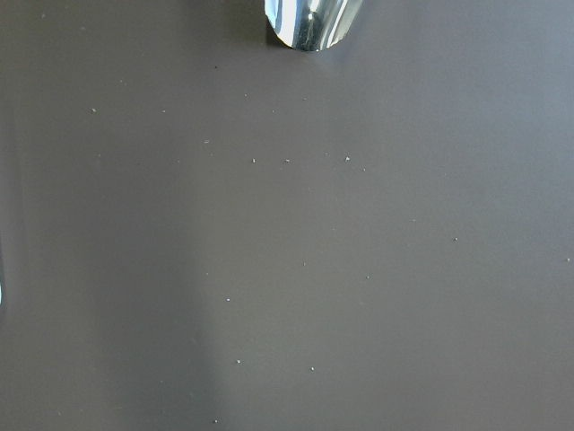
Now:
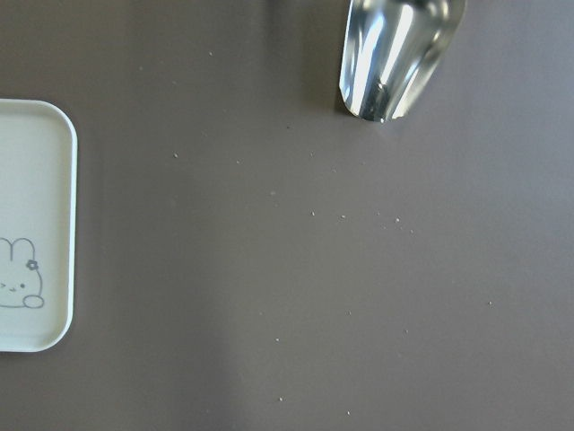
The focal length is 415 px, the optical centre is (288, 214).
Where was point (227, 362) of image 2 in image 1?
[178, 329]
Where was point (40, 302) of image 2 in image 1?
out of view
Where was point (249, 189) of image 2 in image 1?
[181, 139]
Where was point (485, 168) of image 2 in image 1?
[439, 93]
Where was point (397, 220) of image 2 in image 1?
[347, 159]
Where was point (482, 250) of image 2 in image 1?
[442, 183]
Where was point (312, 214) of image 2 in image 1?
[253, 161]
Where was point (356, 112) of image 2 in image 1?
[289, 42]
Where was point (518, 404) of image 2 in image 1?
[494, 343]
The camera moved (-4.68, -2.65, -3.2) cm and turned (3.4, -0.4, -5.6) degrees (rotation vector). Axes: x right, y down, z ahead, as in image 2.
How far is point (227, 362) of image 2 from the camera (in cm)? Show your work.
Match in image 1: (178, 329)
Lens distortion: small
With the camera's turn undone = (178, 329) rotated by (-3.4, 0.4, 5.6) degrees = (167, 344)
Parallax in x = 167 − 227 = -60 px
Pixels from centre = 167 − 288 = -121 px
Depth = (focal length × move right − pixels from centre × move ahead) / parallax = (415 × (-4.68) − (-121) × (-3.2)) / (-60) = (-1942.2 − 387.2) / (-60) = -2329.4 / (-60) = 38.8 cm
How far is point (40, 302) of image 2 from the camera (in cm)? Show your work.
Match in image 1: out of view, so can't triangulate
Estimated depth ≈ 37.6 cm
